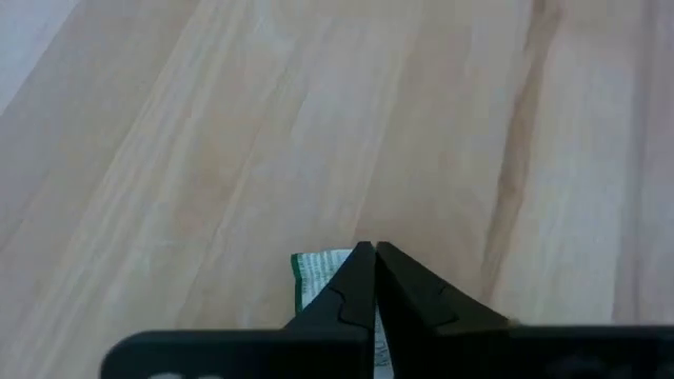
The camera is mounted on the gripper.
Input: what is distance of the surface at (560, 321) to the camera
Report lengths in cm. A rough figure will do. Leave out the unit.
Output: 12
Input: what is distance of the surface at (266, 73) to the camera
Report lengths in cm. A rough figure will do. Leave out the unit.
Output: 14
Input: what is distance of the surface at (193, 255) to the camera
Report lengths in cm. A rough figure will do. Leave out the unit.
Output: 12
